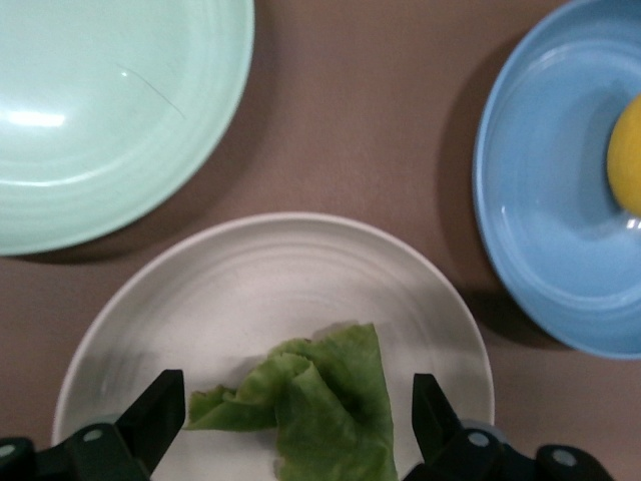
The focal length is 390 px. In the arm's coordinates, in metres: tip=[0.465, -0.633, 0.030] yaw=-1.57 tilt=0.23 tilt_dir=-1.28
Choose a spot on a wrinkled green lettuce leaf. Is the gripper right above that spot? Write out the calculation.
Wrinkled green lettuce leaf: pixel (321, 407)
Going straight down, the gripper lands at: (297, 386)
Error right in the picture ~ 0.010 m
Error up in the picture ~ -0.009 m
Picture right, in the arm's axes = (cos(yaw), sin(yaw)) = (cos(-1.57), sin(-1.57)) = (0.001, -1.000)
Picture up, in the arm's axes = (-sin(yaw), cos(yaw)) = (1.000, 0.001)
Move = error right * picture right + error up * picture up = 0.010 * (0.001, -1.000) + (-0.009) * (1.000, 0.001) = (-0.009, -0.010) m
New position = tip + move = (0.465, -0.633) + (-0.009, -0.010) = (0.456, -0.643) m
Distance to move = sqrt((-0.009)**2 + (-0.010)**2) = 0.013 m
Lined up (within 0.02 m)? 0.013 < 0.02, so yes
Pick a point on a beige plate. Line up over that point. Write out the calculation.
Beige plate: pixel (270, 272)
Going straight down, the gripper lands at: (297, 386)
Error right in the picture ~ -0.009 m
Error up in the picture ~ 0.049 m
Picture right, in the arm's axes = (cos(yaw), sin(yaw)) = (cos(-1.57), sin(-1.57)) = (0.001, -1.000)
Picture up, in the arm's axes = (-sin(yaw), cos(yaw)) = (1.000, 0.001)
Move = error right * picture right + error up * picture up = -0.009 * (0.001, -1.000) + 0.049 * (1.000, 0.001) = (0.049, 0.009) m
New position = tip + move = (0.465, -0.633) + (0.049, 0.009) = (0.514, -0.624) m
Distance to move = sqrt(0.049**2 + 0.009**2) = 0.050 m
Lined up before the move (within 0.02 m)? 0.050 >= 0.02, so no
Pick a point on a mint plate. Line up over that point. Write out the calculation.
Mint plate: pixel (110, 110)
Going straight down, the gripper lands at: (297, 386)
Error right in the picture ~ -0.078 m
Error up in the picture ~ 0.123 m
Picture right, in the arm's axes = (cos(yaw), sin(yaw)) = (cos(-1.57), sin(-1.57)) = (0.001, -1.000)
Picture up, in the arm's axes = (-sin(yaw), cos(yaw)) = (1.000, 0.001)
Move = error right * picture right + error up * picture up = -0.078 * (0.001, -1.000) + 0.123 * (1.000, 0.001) = (0.123, 0.078) m
New position = tip + move = (0.465, -0.633) + (0.123, 0.078) = (0.588, -0.555) m
Distance to move = sqrt(0.123**2 + 0.078**2) = 0.146 m
Lined up before the move (within 0.02 m)? 0.146 >= 0.02, so no
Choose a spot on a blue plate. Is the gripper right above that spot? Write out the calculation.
Blue plate: pixel (541, 200)
Going straight down, the gripper lands at: (297, 386)
Error right in the picture ~ 0.145 m
Error up in the picture ~ 0.083 m
Picture right, in the arm's axes = (cos(yaw), sin(yaw)) = (cos(-1.57), sin(-1.57)) = (0.001, -1.000)
Picture up, in the arm's axes = (-sin(yaw), cos(yaw)) = (1.000, 0.001)
Move = error right * picture right + error up * picture up = 0.145 * (0.001, -1.000) + 0.083 * (1.000, 0.001) = (0.083, -0.145) m
New position = tip + move = (0.465, -0.633) + (0.083, -0.145) = (0.548, -0.778) m
Distance to move = sqrt(0.083**2 + (-0.145)**2) = 0.167 m
Lined up (within 0.02 m)? 0.167 >= 0.02, so no
